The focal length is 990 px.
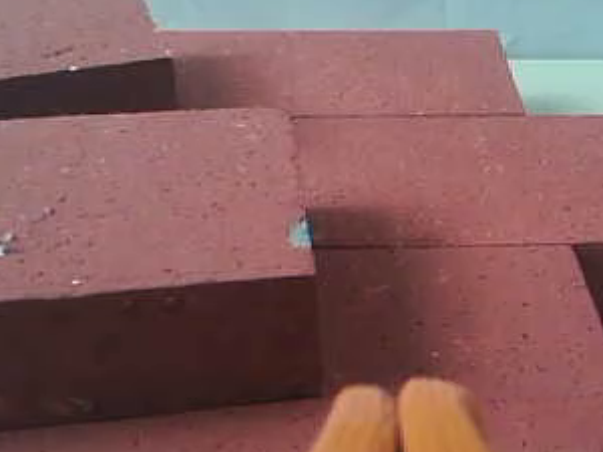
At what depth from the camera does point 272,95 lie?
0.520 m

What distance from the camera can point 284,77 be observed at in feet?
1.769

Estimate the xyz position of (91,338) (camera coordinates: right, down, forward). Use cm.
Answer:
(-6.2, 3.3, 30.5)

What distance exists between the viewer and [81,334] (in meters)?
0.305

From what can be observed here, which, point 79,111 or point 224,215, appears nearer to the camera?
point 224,215

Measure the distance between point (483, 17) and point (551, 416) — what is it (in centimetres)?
43.3

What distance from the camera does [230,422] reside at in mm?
318

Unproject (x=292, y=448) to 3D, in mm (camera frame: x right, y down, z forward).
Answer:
(-2, 68, 308)

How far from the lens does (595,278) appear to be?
40.3cm

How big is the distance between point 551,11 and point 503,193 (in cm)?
29.9

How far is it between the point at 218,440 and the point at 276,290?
0.167 feet

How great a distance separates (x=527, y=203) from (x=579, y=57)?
0.312m

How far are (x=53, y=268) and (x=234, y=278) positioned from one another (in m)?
0.055

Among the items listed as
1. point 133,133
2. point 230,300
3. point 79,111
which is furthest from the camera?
point 79,111

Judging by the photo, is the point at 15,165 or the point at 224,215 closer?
the point at 224,215

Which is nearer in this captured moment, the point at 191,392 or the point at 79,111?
the point at 191,392

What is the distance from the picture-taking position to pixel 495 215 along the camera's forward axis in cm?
41.4

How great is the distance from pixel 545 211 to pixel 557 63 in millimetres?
284

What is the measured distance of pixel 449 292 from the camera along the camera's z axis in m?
0.371

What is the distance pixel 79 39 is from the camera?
0.456 m

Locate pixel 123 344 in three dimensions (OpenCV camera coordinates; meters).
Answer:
(-0.053, 0.036, 0.308)

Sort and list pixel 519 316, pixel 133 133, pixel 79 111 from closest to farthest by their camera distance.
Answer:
pixel 519 316 → pixel 133 133 → pixel 79 111

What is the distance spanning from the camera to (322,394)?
327 millimetres
